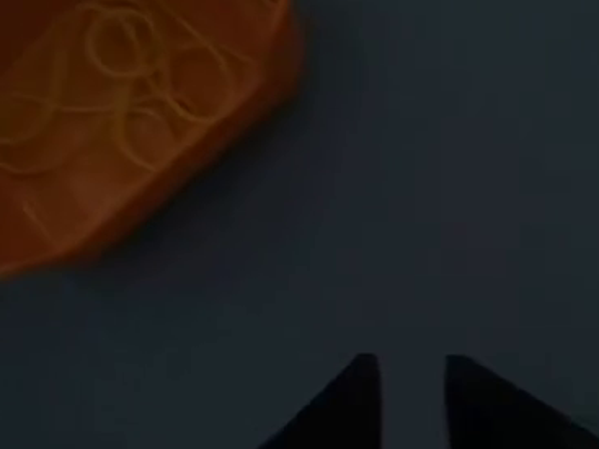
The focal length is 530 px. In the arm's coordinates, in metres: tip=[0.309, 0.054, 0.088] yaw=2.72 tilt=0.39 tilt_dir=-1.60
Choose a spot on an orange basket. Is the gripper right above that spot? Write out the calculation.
Orange basket: pixel (44, 100)
Spot straight below the gripper: (434, 332)
Offset right in the picture ~ -0.160 m
Offset up in the picture ~ 0.093 m
Picture right, in the arm's axes = (cos(yaw), sin(yaw)) = (cos(2.72), sin(2.72)) = (-0.912, 0.409)
Picture up, in the arm's axes = (-sin(yaw), cos(yaw)) = (-0.409, -0.912)
Move = offset right * picture right + offset up * picture up = -0.160 * (-0.912, 0.409) + 0.093 * (-0.409, -0.912) = (0.108, -0.150) m
Goal = tip + move = (0.309, 0.054) + (0.108, -0.150) = (0.417, -0.096) m
Length of the move = sqrt(0.108**2 + (-0.150)**2) = 0.185 m
Lined up (within 0.02 m)? 0.185 >= 0.02, so no
